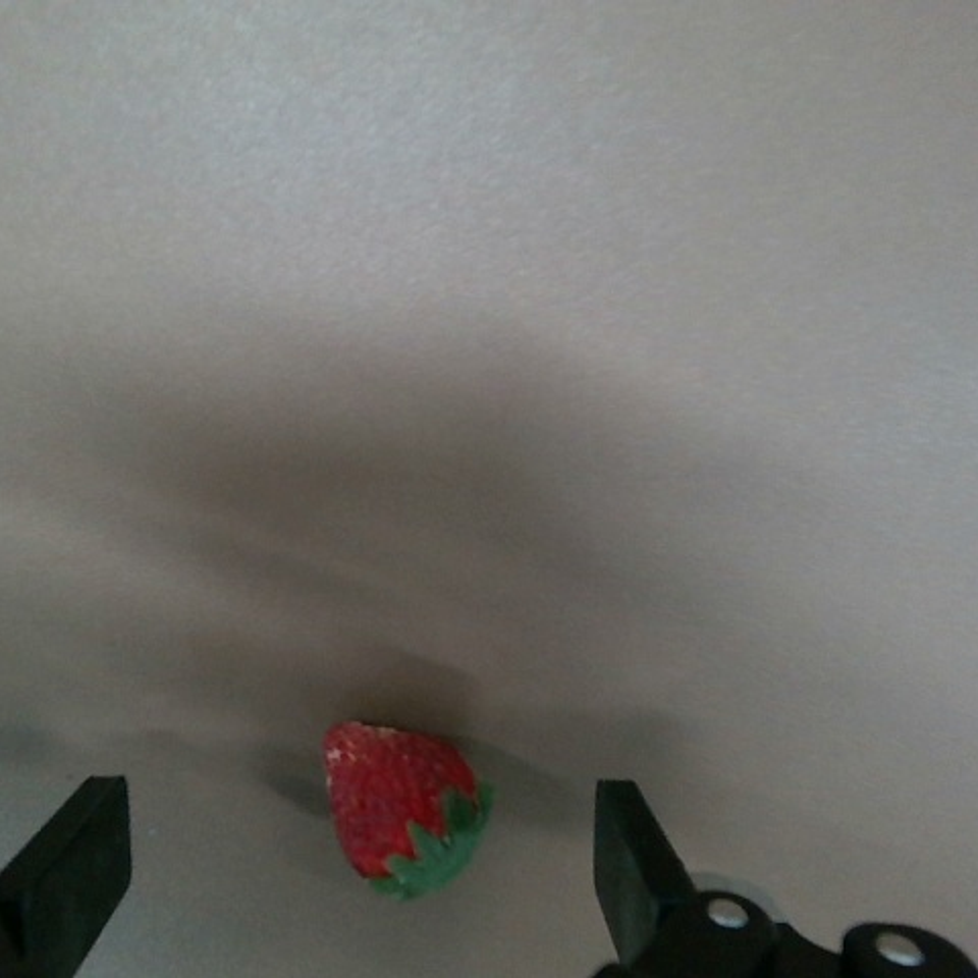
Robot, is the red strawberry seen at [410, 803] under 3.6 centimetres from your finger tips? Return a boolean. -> true
